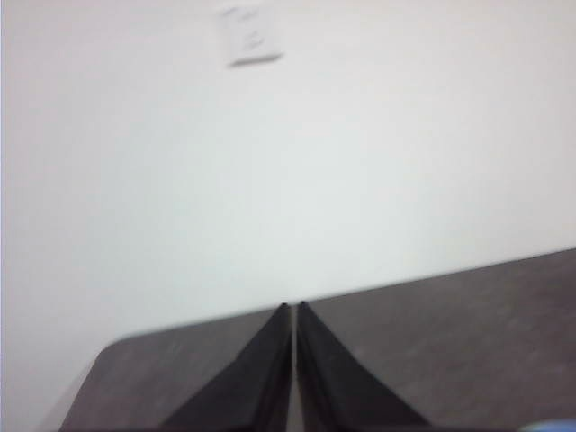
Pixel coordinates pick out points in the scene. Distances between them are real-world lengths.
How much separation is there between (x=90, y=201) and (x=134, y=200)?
7.0 cm

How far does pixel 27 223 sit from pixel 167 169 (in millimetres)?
246

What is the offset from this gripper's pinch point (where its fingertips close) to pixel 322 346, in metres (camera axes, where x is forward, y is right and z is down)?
(-0.030, 0.005, 0.000)

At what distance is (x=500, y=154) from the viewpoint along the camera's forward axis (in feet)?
2.608

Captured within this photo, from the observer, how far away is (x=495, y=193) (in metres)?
0.812

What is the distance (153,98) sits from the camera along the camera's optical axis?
67.2cm

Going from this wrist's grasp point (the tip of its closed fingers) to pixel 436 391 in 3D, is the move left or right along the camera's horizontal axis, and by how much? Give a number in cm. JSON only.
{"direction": "right", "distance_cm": 18.4}

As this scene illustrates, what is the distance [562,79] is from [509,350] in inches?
21.02

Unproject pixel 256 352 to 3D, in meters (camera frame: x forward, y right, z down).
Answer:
(0.091, -0.009, 0.030)

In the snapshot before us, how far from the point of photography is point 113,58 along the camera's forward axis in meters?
0.651

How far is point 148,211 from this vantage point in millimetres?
710

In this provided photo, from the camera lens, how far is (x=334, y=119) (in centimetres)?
72.6

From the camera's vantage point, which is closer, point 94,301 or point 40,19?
point 40,19

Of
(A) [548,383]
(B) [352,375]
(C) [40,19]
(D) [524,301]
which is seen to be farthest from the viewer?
(D) [524,301]

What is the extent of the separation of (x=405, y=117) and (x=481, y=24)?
0.689ft

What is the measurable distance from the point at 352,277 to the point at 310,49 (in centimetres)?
42.7

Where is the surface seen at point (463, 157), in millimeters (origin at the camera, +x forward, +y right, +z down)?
(783, 323, -114)

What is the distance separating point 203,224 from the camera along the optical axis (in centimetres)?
73.0

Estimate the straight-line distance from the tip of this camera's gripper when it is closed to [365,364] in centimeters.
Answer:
52.7

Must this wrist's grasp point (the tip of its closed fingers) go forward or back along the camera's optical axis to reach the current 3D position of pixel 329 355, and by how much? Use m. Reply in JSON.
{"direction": "back", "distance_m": 0.035}

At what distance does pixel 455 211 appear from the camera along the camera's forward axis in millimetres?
807

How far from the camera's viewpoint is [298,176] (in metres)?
0.738

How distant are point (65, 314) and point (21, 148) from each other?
0.294m

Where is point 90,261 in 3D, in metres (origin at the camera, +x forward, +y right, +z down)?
(0.714, -0.355, 0.078)

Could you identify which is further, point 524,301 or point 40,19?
point 524,301

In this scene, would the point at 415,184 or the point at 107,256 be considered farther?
the point at 415,184

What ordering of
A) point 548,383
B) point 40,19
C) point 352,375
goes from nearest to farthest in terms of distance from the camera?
1. point 352,375
2. point 548,383
3. point 40,19
